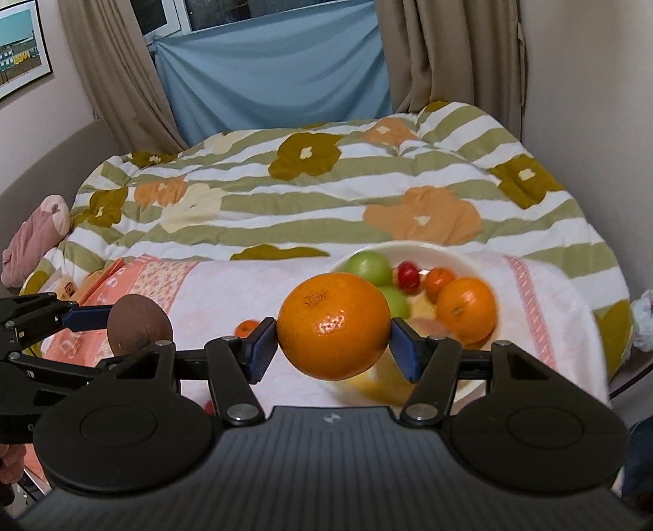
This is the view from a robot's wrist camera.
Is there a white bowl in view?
Yes.
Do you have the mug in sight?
No.
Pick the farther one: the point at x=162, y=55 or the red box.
I can't spot any red box.
